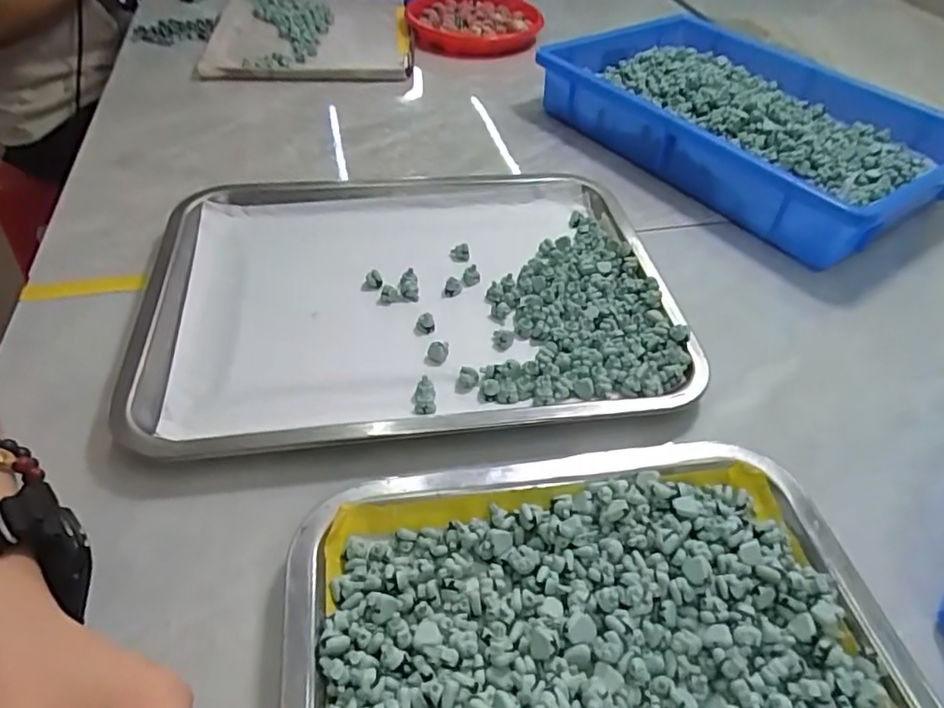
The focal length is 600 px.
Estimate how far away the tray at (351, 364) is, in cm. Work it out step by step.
Opposite edges: (109, 405), (701, 345)
True size ~ 41.4 cm
Size in pixels = sqrt((701 - 109)**2 + (405 - 345)**2) = 595 px
Depth = focal length * true size / size in pixels = 600 * 41.4 / 595 = 41.7 cm
